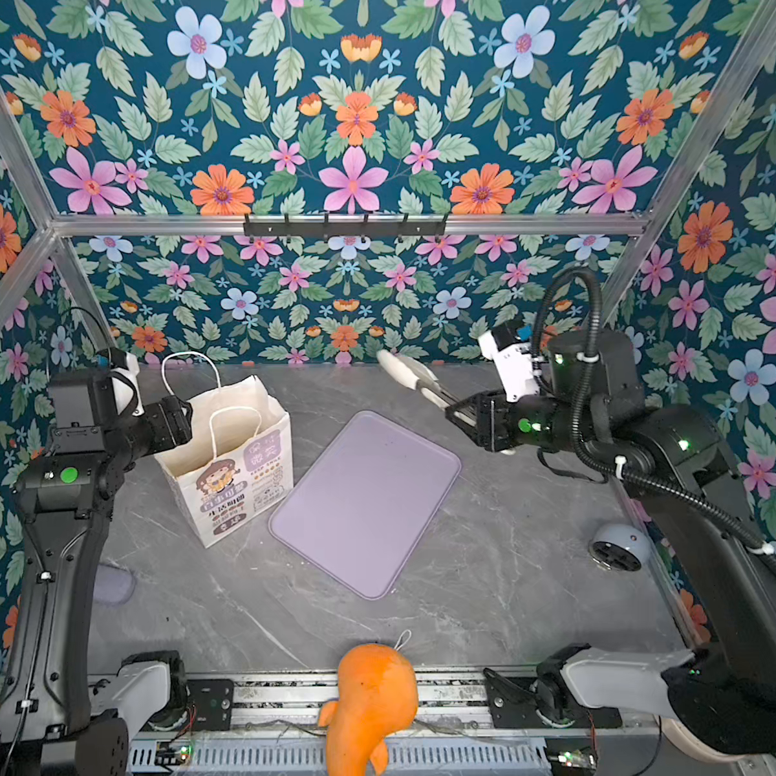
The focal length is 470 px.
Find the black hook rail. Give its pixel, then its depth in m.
(288, 228), 0.936 m
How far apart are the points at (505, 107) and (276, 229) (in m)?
0.447
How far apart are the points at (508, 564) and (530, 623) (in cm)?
10.7
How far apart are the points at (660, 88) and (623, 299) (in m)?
0.418
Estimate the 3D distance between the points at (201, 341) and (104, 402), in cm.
71.7
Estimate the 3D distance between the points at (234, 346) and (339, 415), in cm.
33.0
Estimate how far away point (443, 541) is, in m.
0.939
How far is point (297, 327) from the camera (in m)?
1.176
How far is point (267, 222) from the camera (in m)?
0.936
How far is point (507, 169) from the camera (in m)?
0.876
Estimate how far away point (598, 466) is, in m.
0.446
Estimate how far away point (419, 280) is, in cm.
107.8
